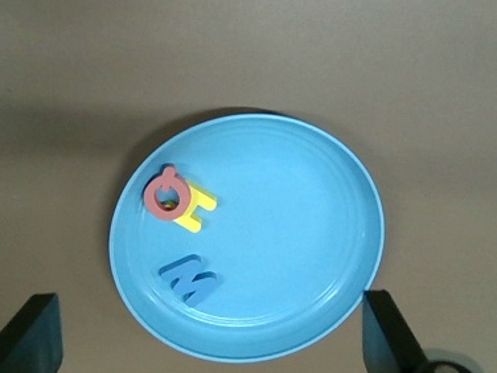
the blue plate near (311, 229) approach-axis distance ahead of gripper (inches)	8.7
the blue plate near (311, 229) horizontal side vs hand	right
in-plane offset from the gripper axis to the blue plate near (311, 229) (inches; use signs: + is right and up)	2.5, -2.2
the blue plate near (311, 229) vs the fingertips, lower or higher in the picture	higher
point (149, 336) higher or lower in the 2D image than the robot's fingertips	lower
